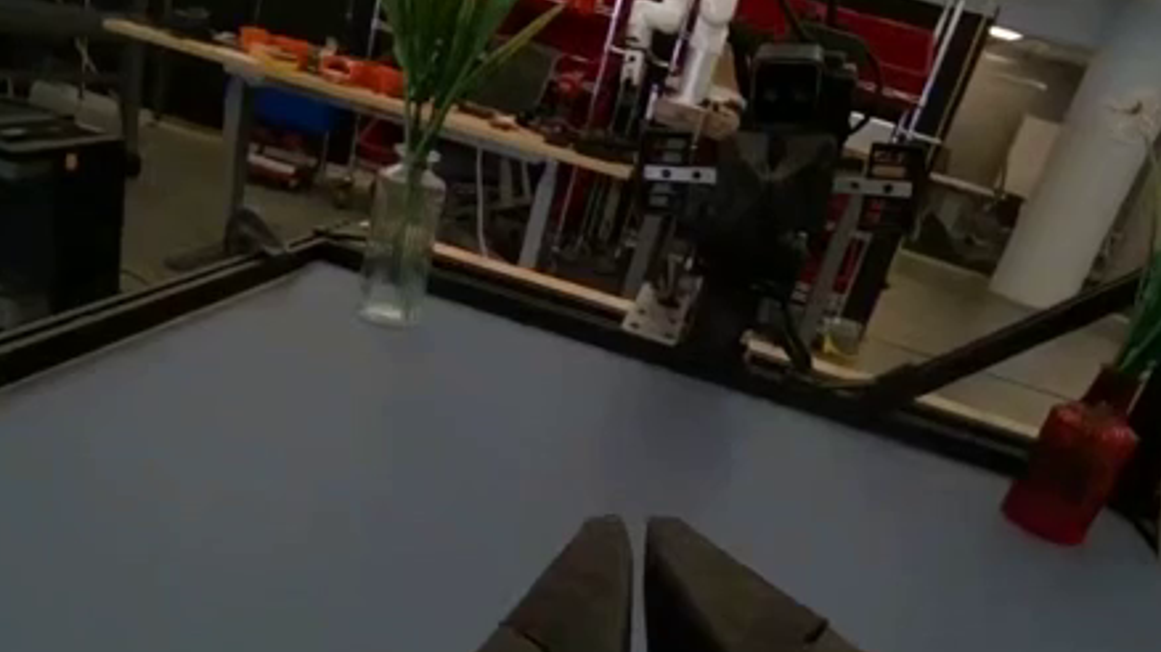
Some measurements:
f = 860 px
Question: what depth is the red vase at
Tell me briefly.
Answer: The estimated depth of the red vase from the camera is 59.8 cm.

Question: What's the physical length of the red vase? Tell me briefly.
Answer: The estimate for the length of the red vase is 10.7 cm.

